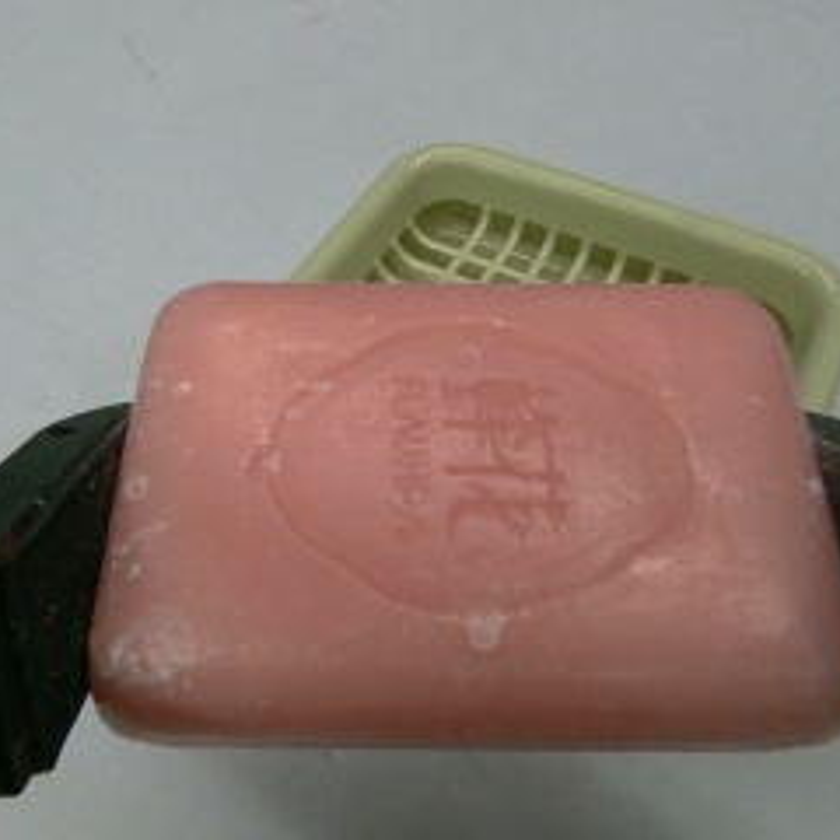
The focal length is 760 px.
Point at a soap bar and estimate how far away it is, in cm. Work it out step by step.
Pixel: (474, 540)
Opposite edges: (114, 512), (828, 519)
Apparent size = √((828 − 114)² + (519 − 512)²) = 714 px
Physical size ≈ 7.3 cm
Depth = focal length × physical size ÷ apparent size = 760 × 7.3 ÷ 714 = 7.8 cm
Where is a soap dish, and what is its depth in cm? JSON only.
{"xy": [467, 218], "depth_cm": 21.6}
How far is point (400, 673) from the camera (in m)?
0.069
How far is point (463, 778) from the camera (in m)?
0.151
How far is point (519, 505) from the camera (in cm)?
7.5
